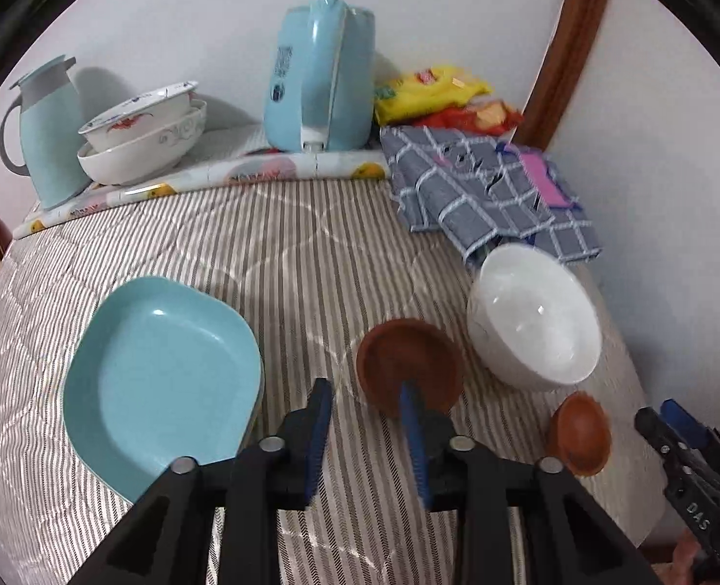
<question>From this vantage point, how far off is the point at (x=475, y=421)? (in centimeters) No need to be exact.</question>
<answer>19 centimeters</answer>
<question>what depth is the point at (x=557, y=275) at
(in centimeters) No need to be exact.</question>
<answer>22 centimeters</answer>
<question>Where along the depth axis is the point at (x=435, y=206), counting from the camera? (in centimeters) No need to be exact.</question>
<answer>26 centimeters</answer>
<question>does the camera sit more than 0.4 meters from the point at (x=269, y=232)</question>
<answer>no</answer>
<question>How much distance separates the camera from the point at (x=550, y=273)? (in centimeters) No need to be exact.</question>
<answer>23 centimeters</answer>
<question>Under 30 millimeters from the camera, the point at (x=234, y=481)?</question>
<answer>no</answer>
